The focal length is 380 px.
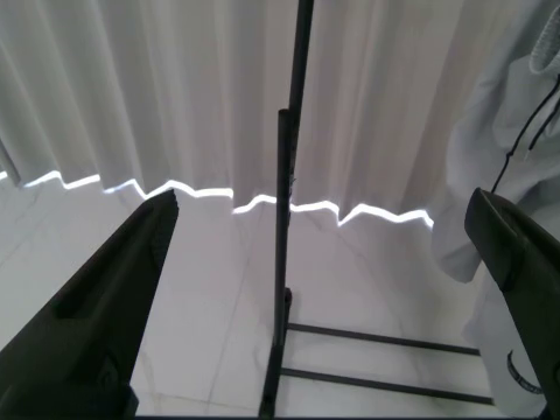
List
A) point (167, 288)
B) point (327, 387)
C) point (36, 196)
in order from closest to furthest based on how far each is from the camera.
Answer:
1. point (327, 387)
2. point (167, 288)
3. point (36, 196)

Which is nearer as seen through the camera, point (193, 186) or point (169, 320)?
point (169, 320)

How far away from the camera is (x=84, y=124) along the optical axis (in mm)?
1409

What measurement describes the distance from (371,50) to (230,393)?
1071 millimetres

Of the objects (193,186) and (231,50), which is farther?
(193,186)

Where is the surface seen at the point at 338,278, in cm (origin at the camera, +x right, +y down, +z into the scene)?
(21.0, 24.2, 133.9)

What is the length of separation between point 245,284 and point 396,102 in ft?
2.60

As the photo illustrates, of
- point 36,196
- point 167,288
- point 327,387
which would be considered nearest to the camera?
point 327,387

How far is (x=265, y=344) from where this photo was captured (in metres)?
1.15

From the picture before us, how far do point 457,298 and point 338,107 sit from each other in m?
0.78

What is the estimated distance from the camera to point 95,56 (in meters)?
1.26

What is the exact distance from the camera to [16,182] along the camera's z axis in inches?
63.83

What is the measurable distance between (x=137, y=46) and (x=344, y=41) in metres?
0.67

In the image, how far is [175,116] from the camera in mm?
1413

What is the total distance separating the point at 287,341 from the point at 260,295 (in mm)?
185

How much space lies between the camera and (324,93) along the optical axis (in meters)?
1.28

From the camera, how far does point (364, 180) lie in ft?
4.83

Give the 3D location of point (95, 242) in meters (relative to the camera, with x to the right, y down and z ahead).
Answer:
(-0.677, 0.118, 1.409)

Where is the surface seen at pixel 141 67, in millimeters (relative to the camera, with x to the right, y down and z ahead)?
(-463, -481, 1287)

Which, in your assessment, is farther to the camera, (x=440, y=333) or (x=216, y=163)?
(x=216, y=163)

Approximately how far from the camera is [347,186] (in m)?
1.46

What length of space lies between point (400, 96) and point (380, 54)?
15.5 centimetres

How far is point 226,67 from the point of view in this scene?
1.22 meters
